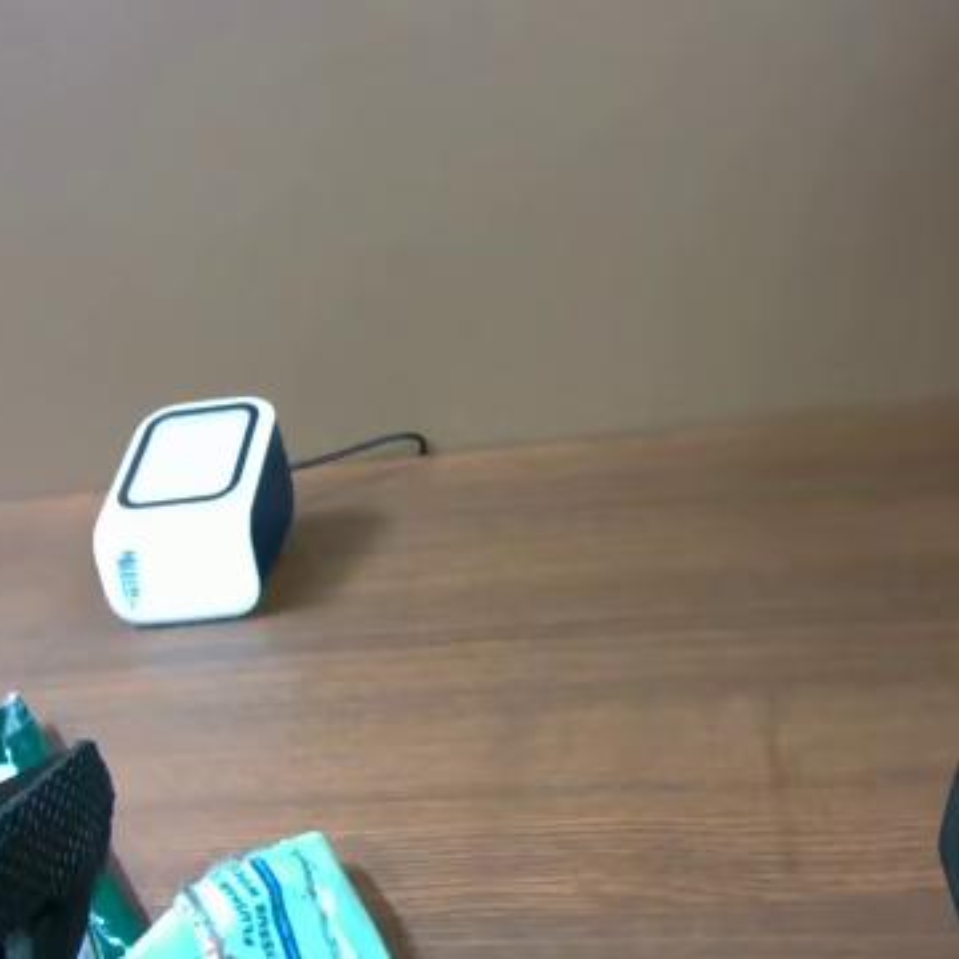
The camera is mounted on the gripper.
<question>To get the tool pointing straight at the teal packet @ (273, 907), which way do I go and by how much (cm)? No need to be exact.</question>
<answer>The offset is 8 cm left and 15 cm down.</answer>
<question>Would the gripper still be short of the teal packet @ (273, 907) after advancing 6 cm in the direction it points?</question>
<answer>yes</answer>
